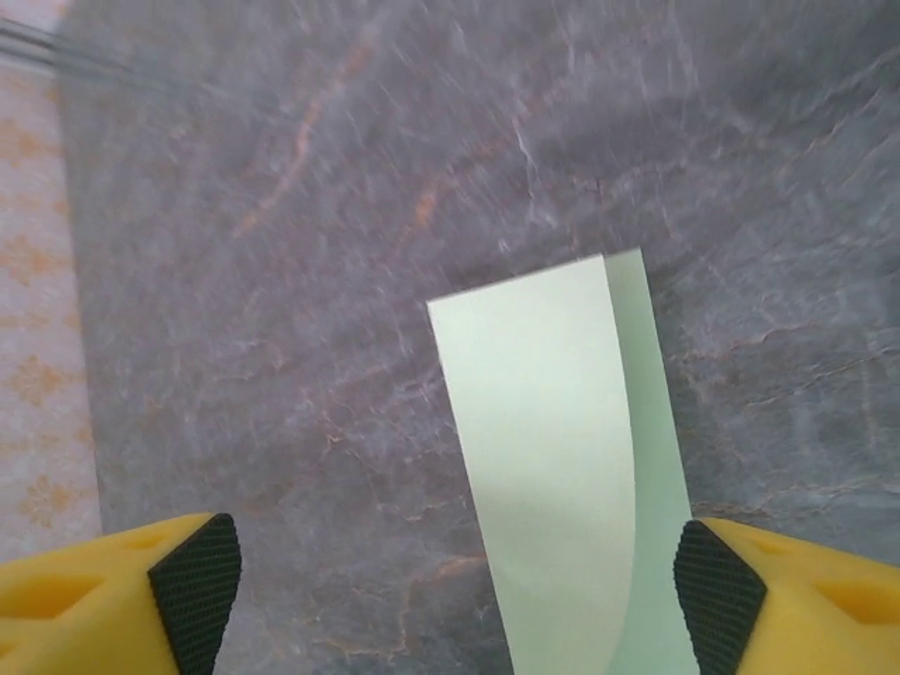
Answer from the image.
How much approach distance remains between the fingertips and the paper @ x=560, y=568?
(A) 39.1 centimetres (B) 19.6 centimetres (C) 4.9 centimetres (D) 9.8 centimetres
D

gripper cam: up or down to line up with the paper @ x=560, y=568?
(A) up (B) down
B

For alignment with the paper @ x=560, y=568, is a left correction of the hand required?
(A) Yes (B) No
B

